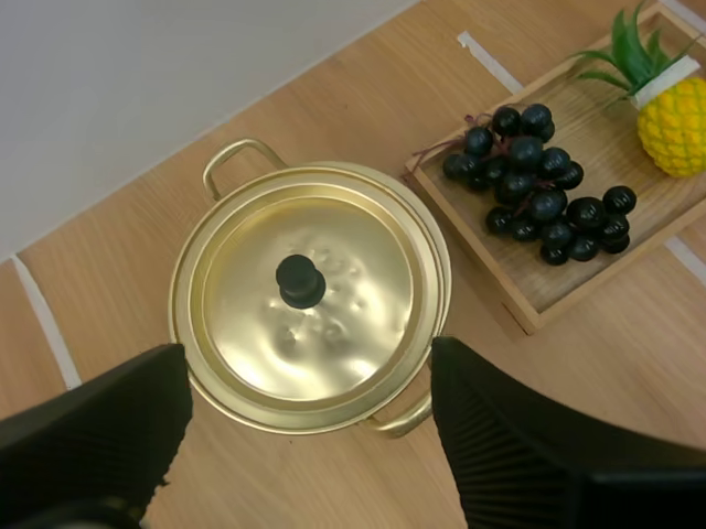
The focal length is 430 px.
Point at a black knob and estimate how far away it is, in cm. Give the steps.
Position in the image: (299, 280)
Opposite edges: (287, 257), (312, 306)
Apparent span = √((312 - 287)² + (306 - 257)²) = 55 px
True span ≈ 3.4 cm
Depth = focal length × true span / apparent span = 430 × 3.4 / 55 = 26.6 cm
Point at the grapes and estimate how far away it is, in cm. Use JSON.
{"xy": [539, 181], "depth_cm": 30.1}
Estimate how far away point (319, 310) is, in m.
0.261
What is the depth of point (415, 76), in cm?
39.4
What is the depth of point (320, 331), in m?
0.258
